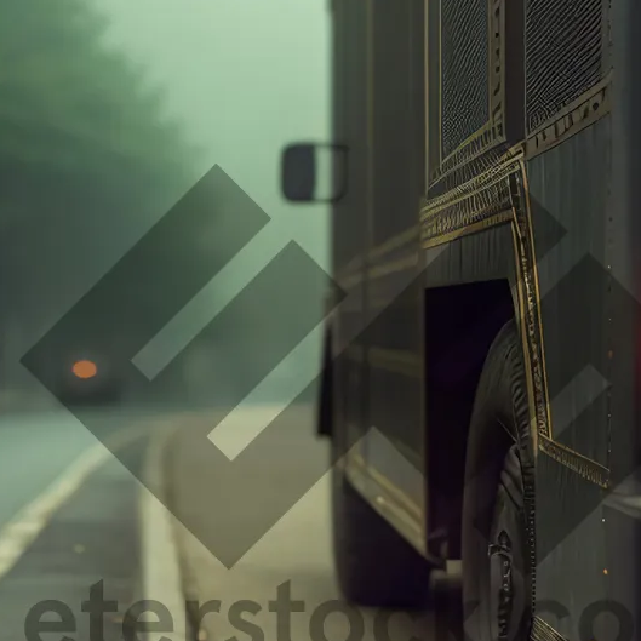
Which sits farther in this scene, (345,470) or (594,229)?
(345,470)

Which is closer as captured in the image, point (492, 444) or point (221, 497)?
point (492, 444)

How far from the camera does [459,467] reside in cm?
607

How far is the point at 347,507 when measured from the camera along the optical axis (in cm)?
928

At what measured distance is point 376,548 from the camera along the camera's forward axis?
29.7ft

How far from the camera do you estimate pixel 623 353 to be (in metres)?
3.85

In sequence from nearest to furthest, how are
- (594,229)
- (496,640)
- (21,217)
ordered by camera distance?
(594,229), (496,640), (21,217)

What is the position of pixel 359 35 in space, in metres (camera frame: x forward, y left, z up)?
(8.88, -0.17, 1.23)

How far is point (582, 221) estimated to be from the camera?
4.14 meters

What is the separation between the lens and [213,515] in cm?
1444

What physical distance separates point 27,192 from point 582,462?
5030 centimetres

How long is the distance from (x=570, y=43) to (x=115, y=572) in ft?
23.4

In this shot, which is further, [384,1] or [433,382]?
[384,1]

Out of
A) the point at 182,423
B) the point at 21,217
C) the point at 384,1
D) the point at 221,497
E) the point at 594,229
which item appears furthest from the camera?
the point at 21,217

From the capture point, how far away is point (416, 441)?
6.29m

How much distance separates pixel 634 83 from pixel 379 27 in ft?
13.4

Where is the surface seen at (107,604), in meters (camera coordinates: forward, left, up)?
(9.66, 1.01, -1.34)

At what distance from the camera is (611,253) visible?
392cm

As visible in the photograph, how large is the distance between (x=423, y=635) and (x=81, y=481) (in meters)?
10.3

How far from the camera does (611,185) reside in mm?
3924

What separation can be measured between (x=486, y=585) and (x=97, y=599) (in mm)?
4673

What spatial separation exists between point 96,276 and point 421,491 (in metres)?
56.8

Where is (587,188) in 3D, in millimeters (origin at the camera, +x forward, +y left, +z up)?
(4110, -535, 265)
